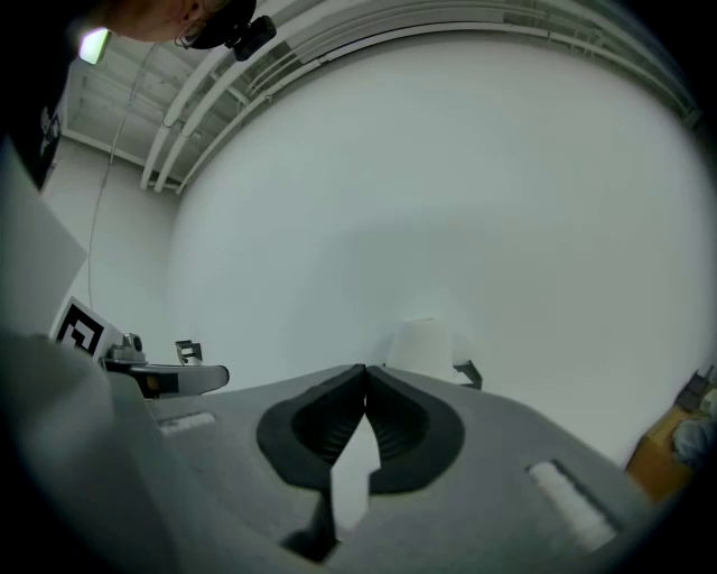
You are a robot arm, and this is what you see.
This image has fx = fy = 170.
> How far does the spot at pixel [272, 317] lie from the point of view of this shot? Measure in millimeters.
447
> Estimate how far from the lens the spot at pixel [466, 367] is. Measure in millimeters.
259
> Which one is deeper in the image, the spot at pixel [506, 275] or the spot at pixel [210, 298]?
spot at pixel [210, 298]
